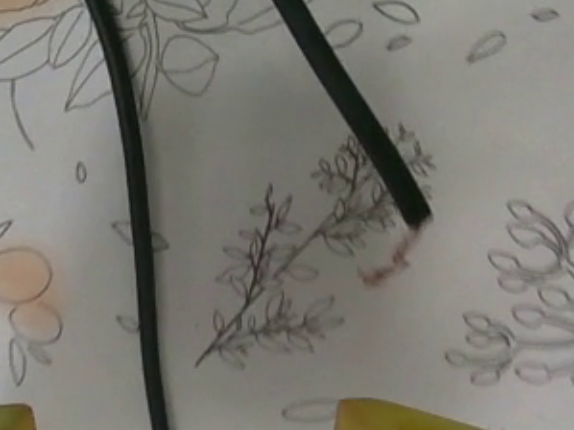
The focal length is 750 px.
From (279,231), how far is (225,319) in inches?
0.77

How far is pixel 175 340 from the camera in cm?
13.6

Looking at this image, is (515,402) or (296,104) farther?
(515,402)

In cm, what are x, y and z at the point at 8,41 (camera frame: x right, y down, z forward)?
(-4.4, -2.8, 11.4)

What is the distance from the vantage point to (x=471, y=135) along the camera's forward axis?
0.395ft

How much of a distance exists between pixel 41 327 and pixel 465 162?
0.260ft

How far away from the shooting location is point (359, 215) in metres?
0.126

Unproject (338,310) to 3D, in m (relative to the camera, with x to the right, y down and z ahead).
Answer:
(0.008, 0.016, 0.133)

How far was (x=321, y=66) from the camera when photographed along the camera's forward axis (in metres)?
0.112

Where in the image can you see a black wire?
(131, 192)

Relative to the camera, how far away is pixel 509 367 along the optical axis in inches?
5.40

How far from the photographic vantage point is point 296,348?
13.6 centimetres

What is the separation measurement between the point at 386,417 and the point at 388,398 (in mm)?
52

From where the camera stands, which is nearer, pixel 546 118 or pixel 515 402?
pixel 546 118

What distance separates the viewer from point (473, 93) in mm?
118

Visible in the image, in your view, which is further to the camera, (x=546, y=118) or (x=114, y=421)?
(x=114, y=421)

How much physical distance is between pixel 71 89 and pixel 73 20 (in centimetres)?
1.1

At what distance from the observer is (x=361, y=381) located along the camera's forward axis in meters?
0.139
